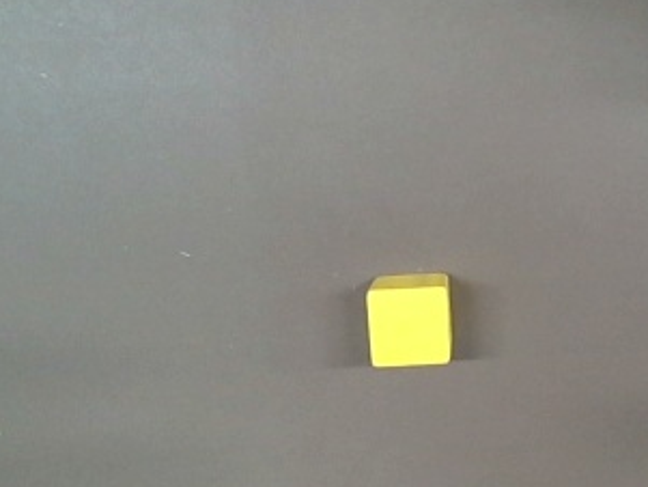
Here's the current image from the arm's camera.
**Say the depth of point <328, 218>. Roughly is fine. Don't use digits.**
Fifty-six centimetres.

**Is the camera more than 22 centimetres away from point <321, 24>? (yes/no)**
Yes.

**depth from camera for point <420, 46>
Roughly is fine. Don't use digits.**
Fifty-four centimetres.

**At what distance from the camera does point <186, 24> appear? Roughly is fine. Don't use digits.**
Fifty-six centimetres.

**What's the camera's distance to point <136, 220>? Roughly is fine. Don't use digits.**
Fifty-eight centimetres.

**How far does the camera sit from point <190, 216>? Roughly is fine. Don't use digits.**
Fifty-eight centimetres.

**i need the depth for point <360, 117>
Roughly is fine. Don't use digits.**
Fifty-five centimetres.

